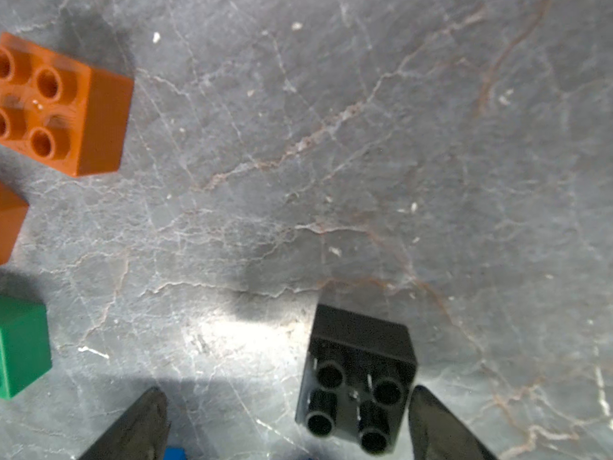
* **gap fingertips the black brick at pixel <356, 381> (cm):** 2.1
